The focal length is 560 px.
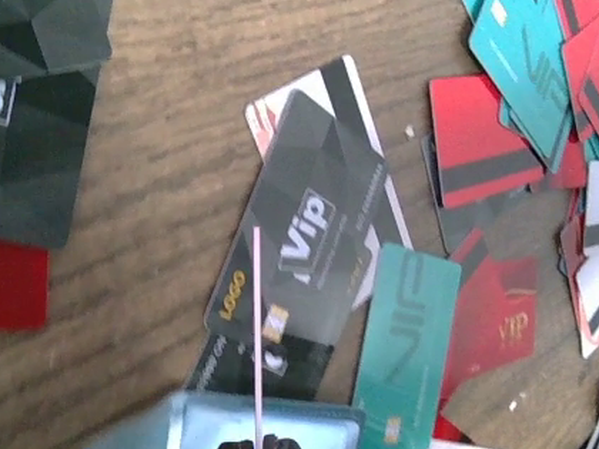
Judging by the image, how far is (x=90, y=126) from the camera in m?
0.148

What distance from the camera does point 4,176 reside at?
13.1 centimetres

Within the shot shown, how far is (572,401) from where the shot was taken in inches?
13.53

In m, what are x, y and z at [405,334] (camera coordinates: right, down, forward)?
(0.044, 0.046, 0.234)

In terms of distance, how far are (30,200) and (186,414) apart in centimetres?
7.3

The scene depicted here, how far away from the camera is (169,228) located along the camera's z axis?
16.4 cm

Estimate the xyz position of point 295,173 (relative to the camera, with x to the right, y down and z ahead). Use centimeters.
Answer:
(-0.2, -1.7, 19.4)

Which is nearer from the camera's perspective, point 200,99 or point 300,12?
point 200,99

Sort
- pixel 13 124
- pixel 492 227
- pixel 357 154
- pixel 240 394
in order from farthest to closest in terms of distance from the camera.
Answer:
pixel 492 227
pixel 357 154
pixel 240 394
pixel 13 124

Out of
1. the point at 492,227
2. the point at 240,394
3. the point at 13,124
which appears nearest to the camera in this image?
the point at 13,124

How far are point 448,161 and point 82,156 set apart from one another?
0.159 metres

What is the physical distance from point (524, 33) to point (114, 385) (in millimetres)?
246

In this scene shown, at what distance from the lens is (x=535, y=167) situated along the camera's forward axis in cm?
29.6

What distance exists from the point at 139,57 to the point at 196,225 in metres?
0.051

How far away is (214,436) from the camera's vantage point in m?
0.161

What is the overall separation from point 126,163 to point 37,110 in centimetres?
2.7

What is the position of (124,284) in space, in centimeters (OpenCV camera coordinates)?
(-5.0, 1.7, 15.5)

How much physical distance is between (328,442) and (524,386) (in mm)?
163

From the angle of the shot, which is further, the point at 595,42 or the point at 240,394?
the point at 595,42

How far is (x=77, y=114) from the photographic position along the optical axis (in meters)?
0.143

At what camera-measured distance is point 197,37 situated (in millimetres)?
169

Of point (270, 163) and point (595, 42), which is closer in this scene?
point (270, 163)

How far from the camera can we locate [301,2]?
7.70 inches
